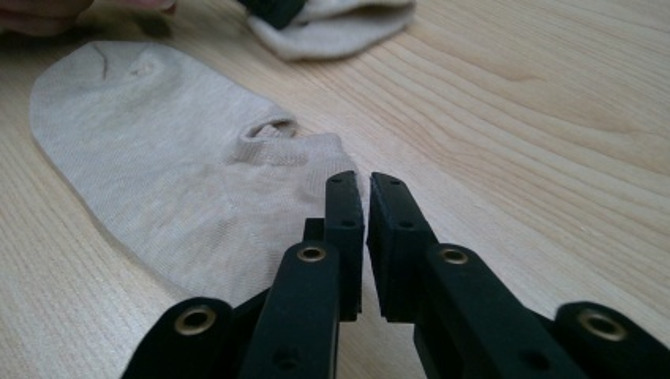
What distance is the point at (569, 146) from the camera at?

Approximately 15.2 centimetres

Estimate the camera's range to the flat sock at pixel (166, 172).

Approximately 14.0 centimetres

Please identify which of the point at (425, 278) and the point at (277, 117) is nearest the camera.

The point at (425, 278)

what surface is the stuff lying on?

light wood-grain surface

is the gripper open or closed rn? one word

Closed

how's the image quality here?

a bit soft and grainy

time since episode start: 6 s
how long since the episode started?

It's been 6 s since the episode started.

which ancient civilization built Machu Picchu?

the Inca

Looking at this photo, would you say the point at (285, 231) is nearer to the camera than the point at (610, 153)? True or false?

True

